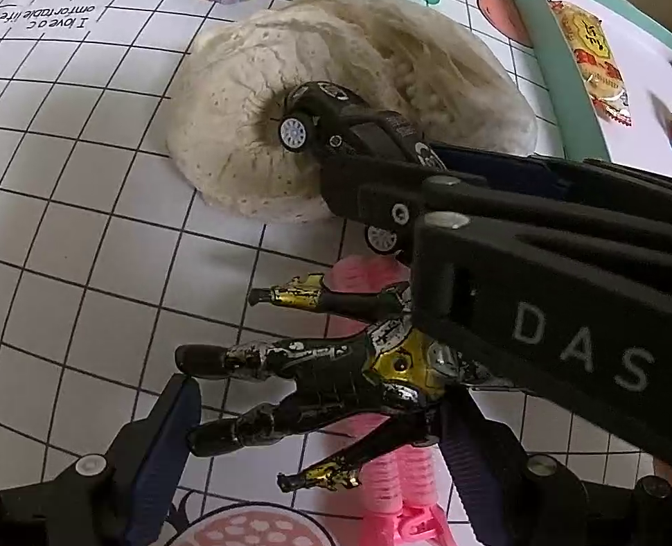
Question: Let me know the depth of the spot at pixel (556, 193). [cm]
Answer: Roughly 11.7 centimeters.

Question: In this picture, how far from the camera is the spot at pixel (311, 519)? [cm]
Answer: Approximately 12.7 centimeters.

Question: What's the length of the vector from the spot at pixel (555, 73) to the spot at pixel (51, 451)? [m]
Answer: Roughly 0.310 meters in a straight line.

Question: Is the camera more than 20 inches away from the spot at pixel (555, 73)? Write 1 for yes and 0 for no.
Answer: 0

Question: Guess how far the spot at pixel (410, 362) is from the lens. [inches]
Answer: It's 3.9 inches away.

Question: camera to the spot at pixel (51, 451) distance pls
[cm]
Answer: 11.3 centimeters.

